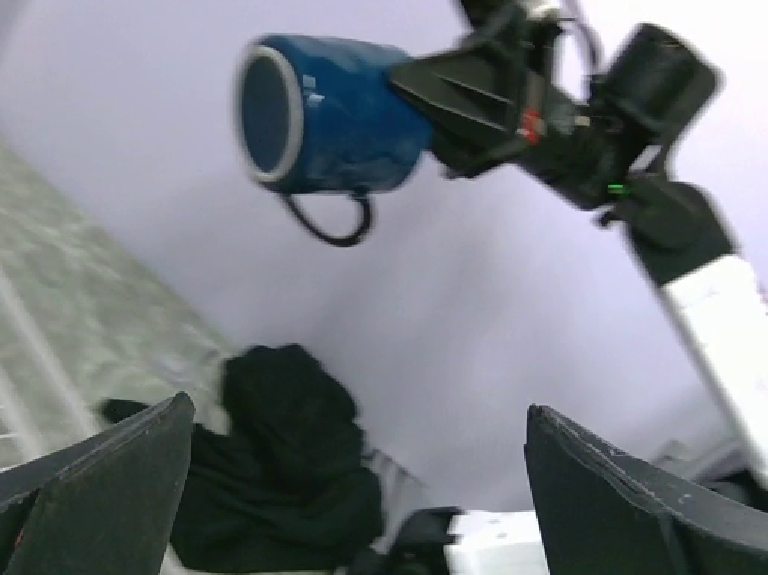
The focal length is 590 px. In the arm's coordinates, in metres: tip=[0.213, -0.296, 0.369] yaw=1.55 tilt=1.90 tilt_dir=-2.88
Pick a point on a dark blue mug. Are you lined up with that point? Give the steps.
Dark blue mug: at (320, 118)
Going straight down, the gripper lands: below the picture
Offset right in the picture ≈ -0.055 m
Offset up in the picture ≈ 0.190 m
Picture right, in the arm's axes = (cos(yaw), sin(yaw)) = (cos(1.55), sin(1.55)) = (0.021, 1.000)
Picture up, in the arm's axes = (-sin(yaw), cos(yaw)) = (-1.000, 0.021)
Move = offset right × picture right + offset up × picture up = -0.055 × (0.021, 1.000) + 0.190 × (-1.000, 0.021) = (-0.191, -0.051) m
Goal = tip + move = (0.213, -0.296) + (-0.191, -0.051) = (0.022, -0.347) m
Length of the move = √((-0.191)² + (-0.051)²) = 0.198 m
Lined up (within 0.02 m)? 0.198 ≥ 0.02, so no
